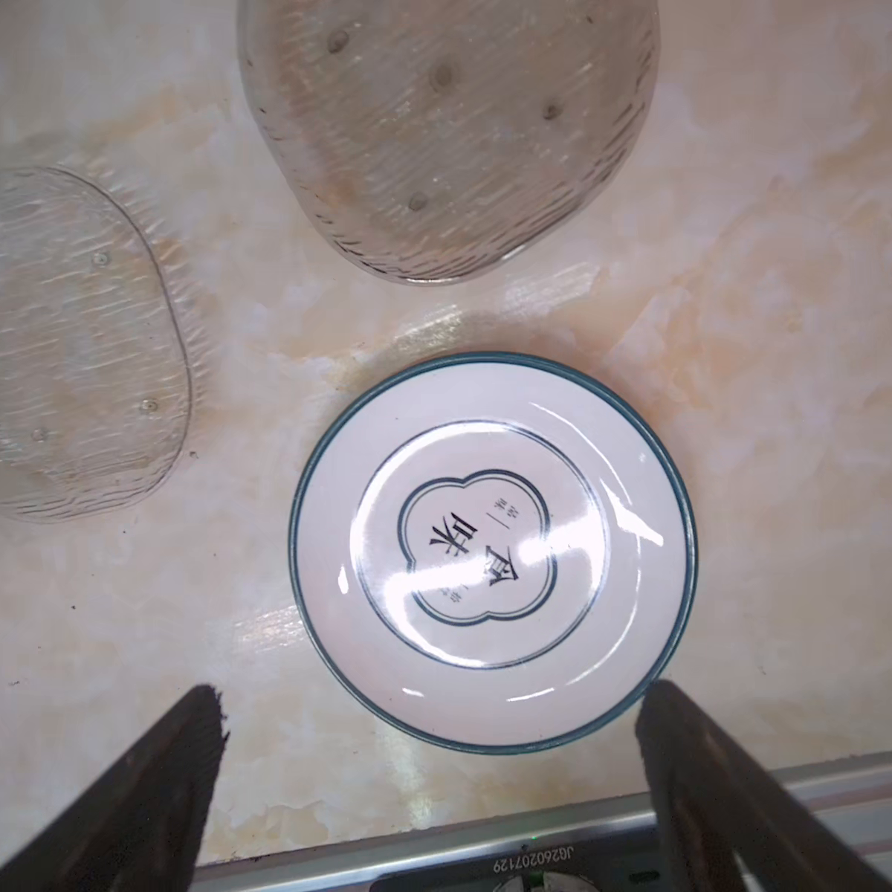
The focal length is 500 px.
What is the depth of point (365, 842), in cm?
28.4
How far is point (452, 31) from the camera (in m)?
0.195
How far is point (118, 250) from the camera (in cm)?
22.9
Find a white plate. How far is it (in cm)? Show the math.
Pixel: (493, 555)
Opposite edges: (402, 371), (584, 734)
Size in pixels = √((584 − 402)² + (734 − 371)²) = 406 px
Actual size ≈ 18.3 cm
Depth = focal length × actual size ÷ size in pixels = 500 × 18.3 ÷ 406 = 22.5 cm
